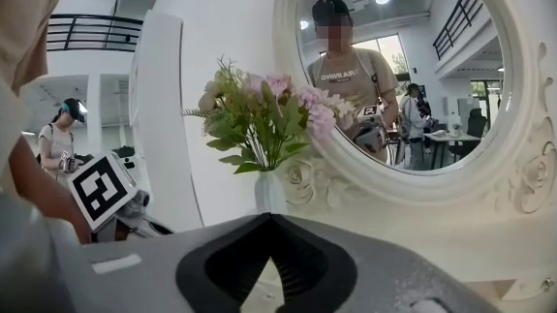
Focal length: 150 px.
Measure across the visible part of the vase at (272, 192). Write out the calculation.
Physical size ≈ 5.4 cm
Endpoints: (255, 192), (284, 192)
Size in pixels = 284 - 255 = 29 px
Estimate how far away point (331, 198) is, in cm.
27.9
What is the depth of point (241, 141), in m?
0.26
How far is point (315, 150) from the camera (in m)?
0.28
